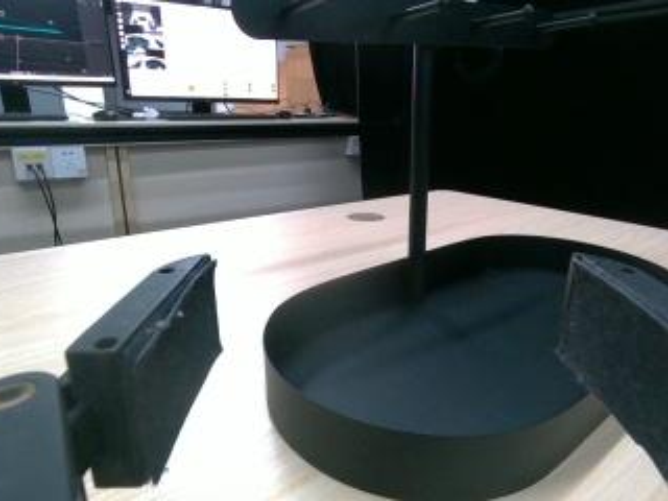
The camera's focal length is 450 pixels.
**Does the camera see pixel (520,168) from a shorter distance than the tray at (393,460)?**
no

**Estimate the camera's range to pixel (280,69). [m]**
roughly 1.802 metres

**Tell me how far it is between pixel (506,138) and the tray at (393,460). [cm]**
roughly 108.4 centimetres

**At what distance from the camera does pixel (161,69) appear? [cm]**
roughly 162.7 centimetres

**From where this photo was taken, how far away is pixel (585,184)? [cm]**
roughly 96.8 centimetres

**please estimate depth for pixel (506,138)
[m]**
roughly 1.105 metres

